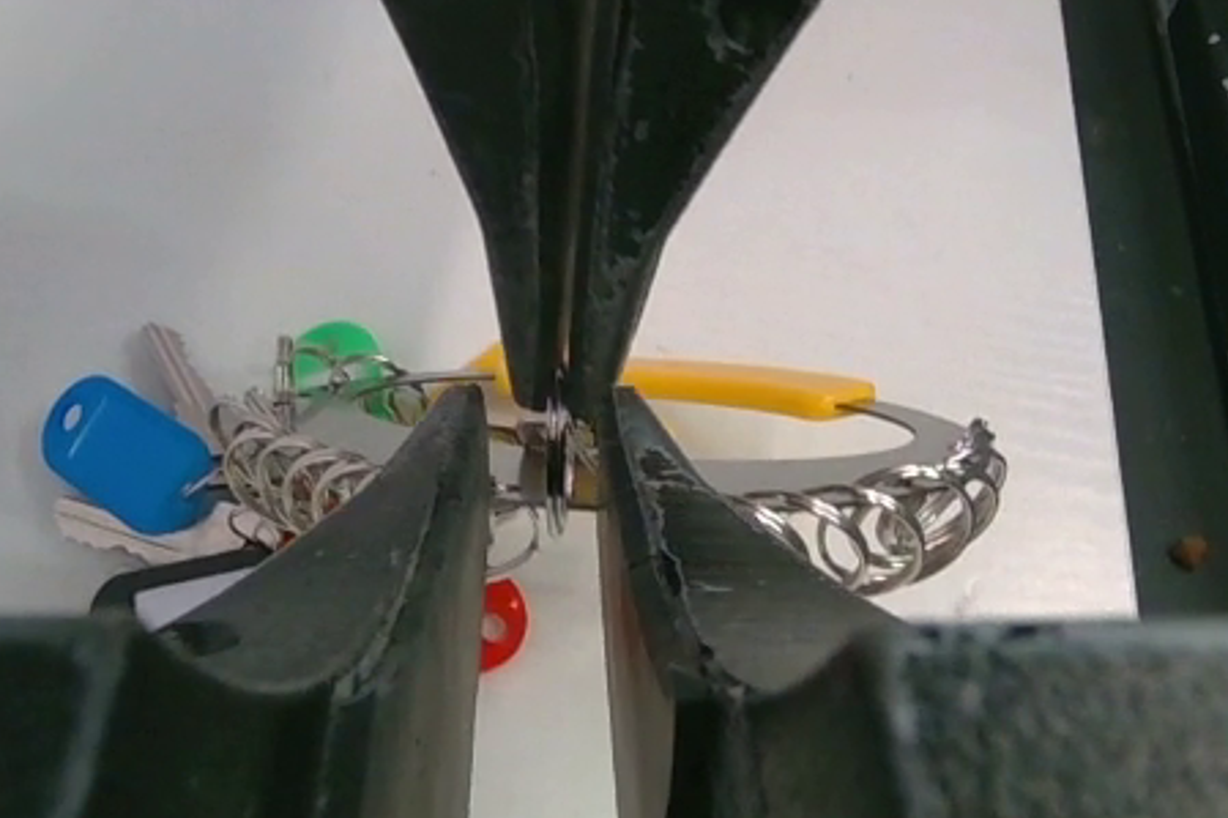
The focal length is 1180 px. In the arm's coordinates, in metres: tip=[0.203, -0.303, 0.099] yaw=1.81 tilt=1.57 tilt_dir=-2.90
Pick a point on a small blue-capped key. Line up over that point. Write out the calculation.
Small blue-capped key: pixel (124, 452)
Spot straight below the gripper: (539, 414)
Error right in the image: about -0.084 m
Error up in the image: about 0.040 m (measured in the arm's xy plane; from this camera angle, the point appears below the landing spot)
Image right, in the arm's axes = (cos(yaw), sin(yaw)) = (cos(1.81), sin(1.81)) = (-0.237, 0.972)
Image up, in the arm's axes = (-sin(yaw), cos(yaw)) = (-0.972, -0.237)
Move = error right * image right + error up * image up = -0.084 * (-0.237, 0.972) + 0.040 * (-0.972, -0.237) = (-0.019, -0.091) m
Goal = tip + move = (0.203, -0.303) + (-0.019, -0.091) = (0.184, -0.394) m
Length of the move = sqrt((-0.019)^2 + (-0.091)^2) = 0.093 m
Lined up to begin with (within 0.02 m)? 0.093 >= 0.02, so no
